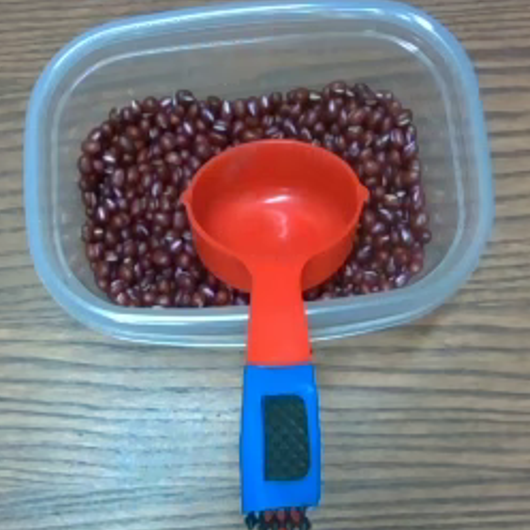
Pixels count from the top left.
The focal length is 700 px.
Question: Could you tell me whether the blue handle at [278, 441] would fit into a gap 10 mm wide? Write 1 for yes and 0 for no.
Answer: 0

Question: Is it the blue handle at [278, 441] or the bowl at [251, 48] that's closer to the camera?
Answer: Looks like the blue handle.

Question: What's the camera's distance to the orange scoop in mm?
Answer: The depth is 284 mm.

